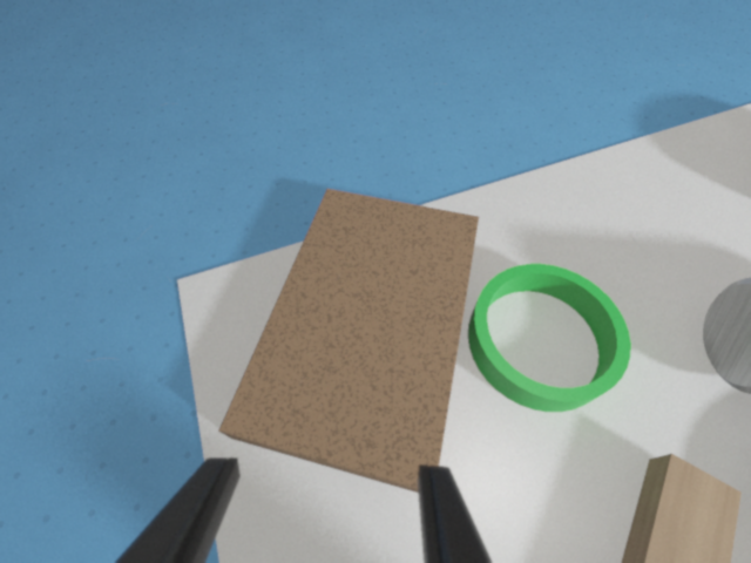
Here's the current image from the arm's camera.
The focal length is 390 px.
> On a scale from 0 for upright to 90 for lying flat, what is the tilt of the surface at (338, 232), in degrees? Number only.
90
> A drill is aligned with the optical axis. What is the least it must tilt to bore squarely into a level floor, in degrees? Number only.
32
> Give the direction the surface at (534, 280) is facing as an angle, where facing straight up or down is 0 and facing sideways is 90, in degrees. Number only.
90
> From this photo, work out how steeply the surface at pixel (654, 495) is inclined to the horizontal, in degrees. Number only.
90
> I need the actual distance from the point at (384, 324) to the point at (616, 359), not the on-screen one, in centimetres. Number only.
13.5
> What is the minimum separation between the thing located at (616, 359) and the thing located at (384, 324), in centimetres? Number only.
0.6
